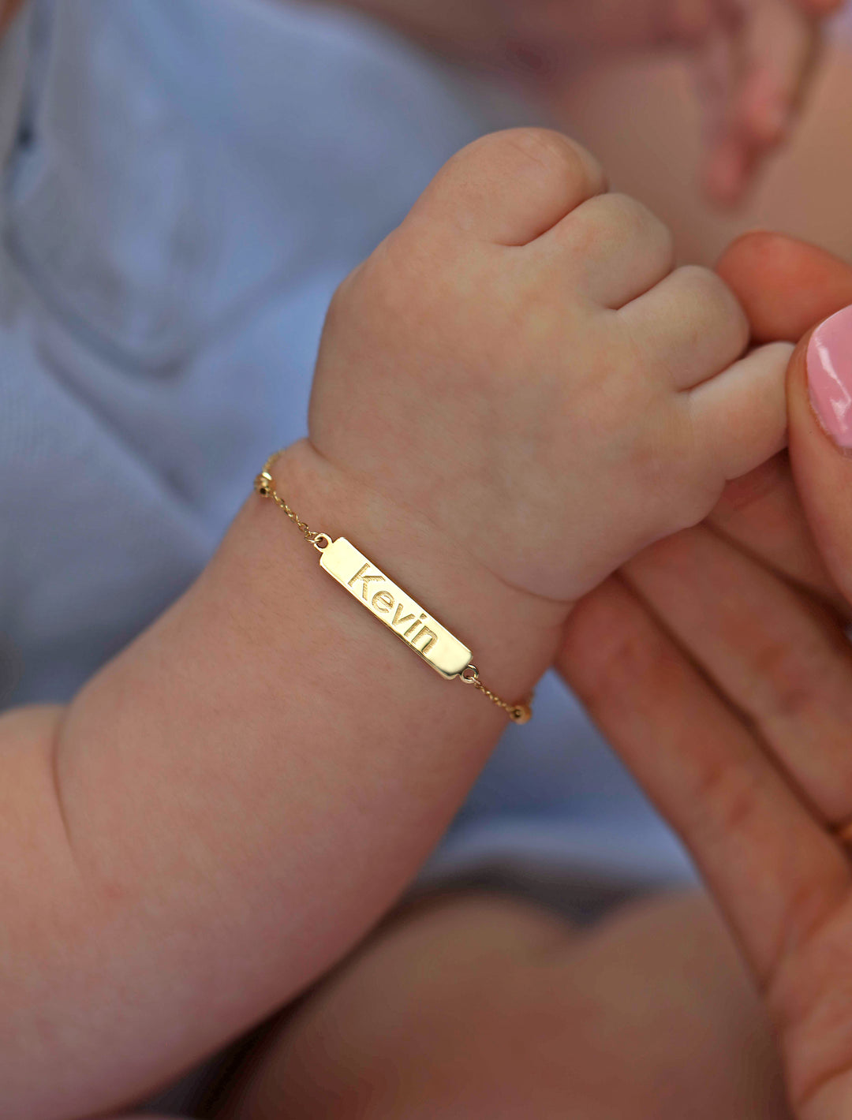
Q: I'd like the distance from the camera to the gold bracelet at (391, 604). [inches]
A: ~6in.
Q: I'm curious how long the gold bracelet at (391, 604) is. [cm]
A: ~4cm.
